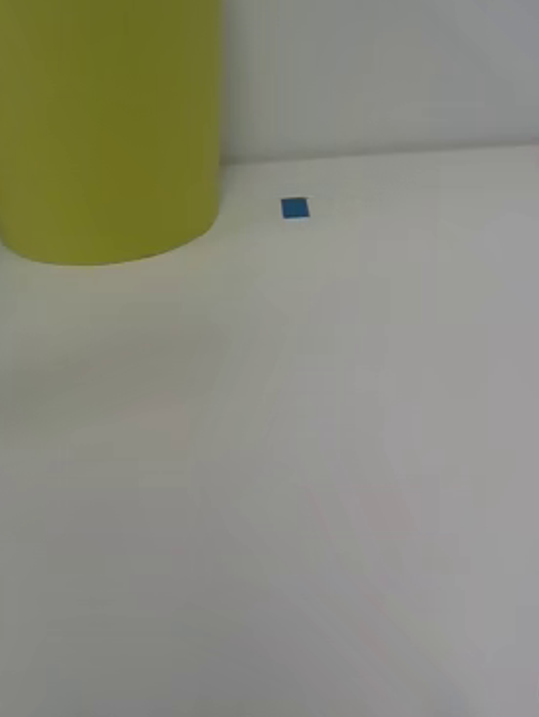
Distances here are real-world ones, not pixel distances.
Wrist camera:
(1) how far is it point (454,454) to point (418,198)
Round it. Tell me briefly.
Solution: 0.30 m or so.
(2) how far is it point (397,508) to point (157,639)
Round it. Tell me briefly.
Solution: 0.11 m or so.
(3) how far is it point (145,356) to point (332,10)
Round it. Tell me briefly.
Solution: 0.34 m or so.
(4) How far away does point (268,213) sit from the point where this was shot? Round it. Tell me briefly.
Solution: 0.57 m from the camera.
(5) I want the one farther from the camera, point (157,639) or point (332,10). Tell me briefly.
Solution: Probably point (332,10).
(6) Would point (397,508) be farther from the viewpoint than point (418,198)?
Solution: nope
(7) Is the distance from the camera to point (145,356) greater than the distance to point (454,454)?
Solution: yep
